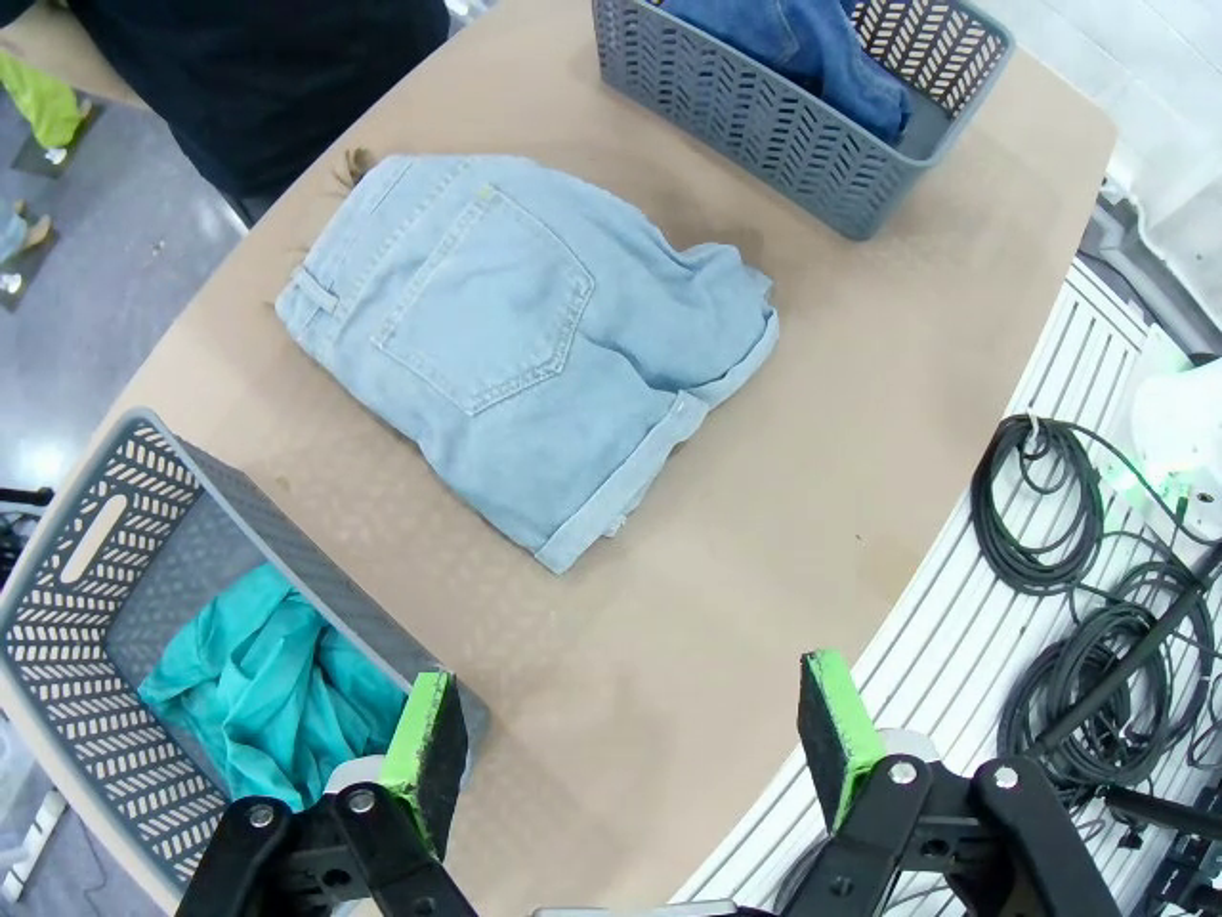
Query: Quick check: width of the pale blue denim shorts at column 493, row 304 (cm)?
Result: Close to 20.8 cm.
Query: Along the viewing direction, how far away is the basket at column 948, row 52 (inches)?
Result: Roughly 19.0 in.
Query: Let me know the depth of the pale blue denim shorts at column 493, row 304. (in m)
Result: Estimated at 0.417 m.
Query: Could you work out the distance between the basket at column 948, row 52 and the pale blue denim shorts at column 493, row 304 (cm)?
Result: About 46.1 cm, straight-line.
